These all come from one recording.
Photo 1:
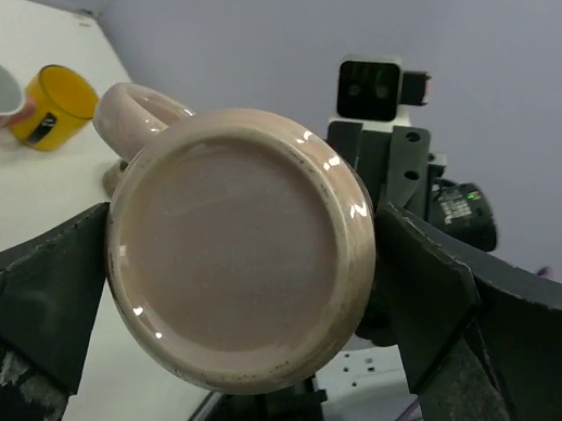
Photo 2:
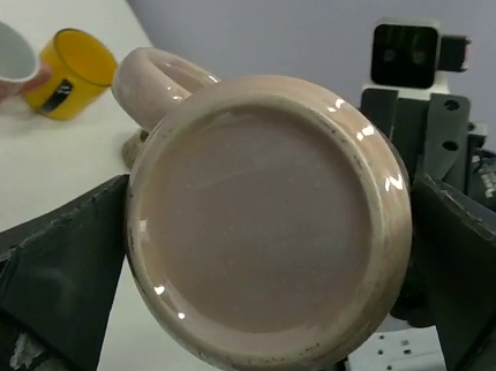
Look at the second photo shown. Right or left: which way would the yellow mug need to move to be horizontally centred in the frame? Right.
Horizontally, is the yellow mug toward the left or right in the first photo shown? Left.
